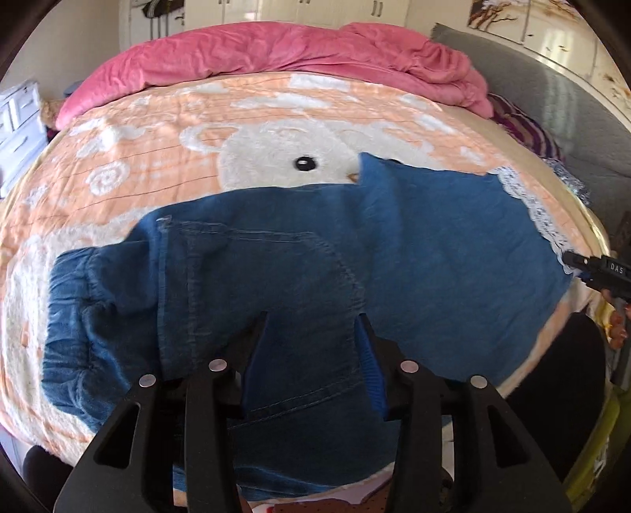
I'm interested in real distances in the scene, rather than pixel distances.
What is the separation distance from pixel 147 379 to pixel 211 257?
0.07m

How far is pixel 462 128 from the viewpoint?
47.4 cm

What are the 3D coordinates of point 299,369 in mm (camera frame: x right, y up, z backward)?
(-6, -53, -110)

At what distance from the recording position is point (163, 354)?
87mm

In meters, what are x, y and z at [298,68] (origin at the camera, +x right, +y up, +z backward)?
(-0.048, 0.623, -0.605)

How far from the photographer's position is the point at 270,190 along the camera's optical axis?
6.48 inches

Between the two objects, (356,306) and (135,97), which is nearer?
(356,306)

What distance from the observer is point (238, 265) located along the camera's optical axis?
124 millimetres

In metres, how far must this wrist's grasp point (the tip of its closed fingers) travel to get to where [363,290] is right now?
0.04

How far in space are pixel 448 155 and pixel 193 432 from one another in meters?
0.43

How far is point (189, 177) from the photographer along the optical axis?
0.21 meters

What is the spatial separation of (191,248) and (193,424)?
0.09 m

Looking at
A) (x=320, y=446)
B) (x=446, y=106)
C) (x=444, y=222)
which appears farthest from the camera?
(x=446, y=106)

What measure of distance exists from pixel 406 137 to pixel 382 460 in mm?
407

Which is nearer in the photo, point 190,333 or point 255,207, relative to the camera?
point 190,333

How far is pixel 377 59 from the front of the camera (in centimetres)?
60.8

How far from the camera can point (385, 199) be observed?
0.18m

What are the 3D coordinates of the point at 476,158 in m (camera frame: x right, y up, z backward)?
(0.308, 0.192, -0.349)

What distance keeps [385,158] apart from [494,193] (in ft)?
0.51

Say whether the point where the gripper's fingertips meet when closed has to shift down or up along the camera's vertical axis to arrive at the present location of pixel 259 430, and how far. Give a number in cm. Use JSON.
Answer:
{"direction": "down", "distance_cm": 4.3}

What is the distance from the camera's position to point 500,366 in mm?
125

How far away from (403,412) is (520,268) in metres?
0.22

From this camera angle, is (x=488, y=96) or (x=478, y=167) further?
(x=488, y=96)

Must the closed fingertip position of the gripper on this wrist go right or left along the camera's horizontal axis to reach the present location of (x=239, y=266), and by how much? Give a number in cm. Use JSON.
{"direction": "left", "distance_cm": 3.8}

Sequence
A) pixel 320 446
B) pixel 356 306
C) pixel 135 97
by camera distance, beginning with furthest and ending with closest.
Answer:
pixel 135 97, pixel 356 306, pixel 320 446

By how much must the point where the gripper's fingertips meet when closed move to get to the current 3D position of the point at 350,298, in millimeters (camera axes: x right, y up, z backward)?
(21, 13, -4)

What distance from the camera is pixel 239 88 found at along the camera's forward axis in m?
0.41
